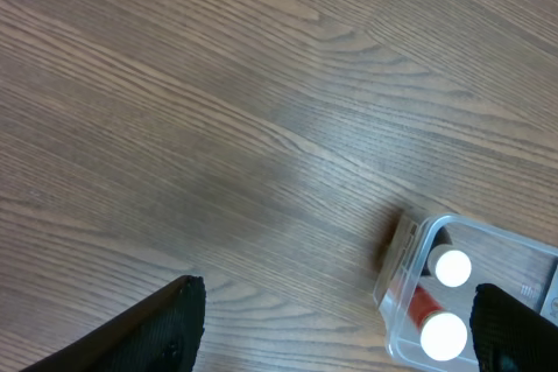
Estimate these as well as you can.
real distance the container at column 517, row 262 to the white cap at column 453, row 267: 7.2 in
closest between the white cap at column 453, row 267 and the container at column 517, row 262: the white cap
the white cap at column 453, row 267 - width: 1.2 in
